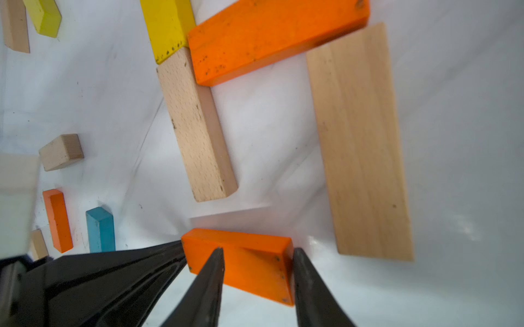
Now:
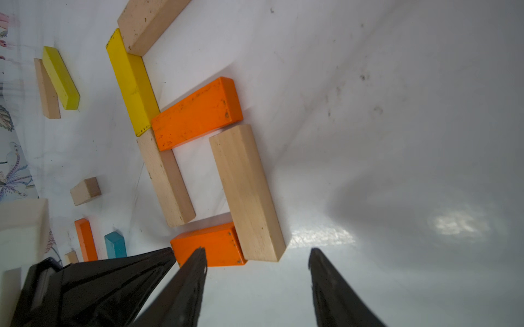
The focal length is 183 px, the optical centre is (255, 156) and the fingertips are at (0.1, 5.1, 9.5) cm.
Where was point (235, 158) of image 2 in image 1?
[364, 83]
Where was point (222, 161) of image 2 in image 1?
[331, 91]
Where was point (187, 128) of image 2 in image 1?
[262, 38]
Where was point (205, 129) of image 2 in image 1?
[302, 37]
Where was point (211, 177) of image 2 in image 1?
[278, 130]
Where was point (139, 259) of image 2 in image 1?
[151, 253]
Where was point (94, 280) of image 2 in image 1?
[93, 281]
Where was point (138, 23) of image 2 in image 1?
out of view
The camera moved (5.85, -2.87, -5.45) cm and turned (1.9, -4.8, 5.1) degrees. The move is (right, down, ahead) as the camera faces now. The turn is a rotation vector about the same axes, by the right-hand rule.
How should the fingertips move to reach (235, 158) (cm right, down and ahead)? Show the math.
Same point in image 1: (364, 83)
Lens distortion: small
Without the rotation = (364, 83) rotated by (-1.9, 4.8, -5.1) degrees = (377, 76)
Shift in x = 377 - 235 = 142 px
Pixels from centre = 377 - 255 = 122 px
Depth = (focal length × move right - pixels from centre × move ahead) / shift = (183 × 5.85 - 122 × (-5.45)) / 142 = (1070.55 - (-664.9)) / 142 = 1735.45 / 142 = 12.2 cm
Right of the camera = (x - centre x) × depth / focal length = (235 - 255) × 12.2 / 183 = -1.3 cm
Down from the camera = (y - centre y) × depth / focal length = (158 - 156) × 12.2 / 183 = 0.1 cm
Offset = (right, down, depth) - fingertips = (-1.3, 0.1, 12.2) - (0.1, 5.1, 9.5) = (-1.4, -5.0, 2.7) cm
Would the fingertips close on that exact spot? no
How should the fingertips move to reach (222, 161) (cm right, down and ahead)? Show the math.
Same point in image 1: (331, 91)
Lens distortion: small
Without the rotation = (331, 91) rotated by (-1.9, 4.8, -5.1) degrees = (343, 88)
Shift in x = 343 - 222 = 121 px
Pixels from centre = 343 - 255 = 88 px
Depth = (focal length × move right - pixels from centre × move ahead) / shift = (183 × 5.85 - 88 × (-5.45)) / 121 = (1070.55 - (-479.6)) / 121 = 1550.15 / 121 = 12.8 cm
Right of the camera = (x - centre x) × depth / focal length = (222 - 255) × 12.8 / 183 = -2.3 cm
Down from the camera = (y - centre y) × depth / focal length = (161 - 156) × 12.8 / 183 = 0.3 cm
Offset = (right, down, depth) - fingertips = (-2.3, 0.3, 12.8) - (0.1, 5.1, 9.5) = (-2.4, -4.8, 3.3) cm
Would the fingertips close on that exact spot? no
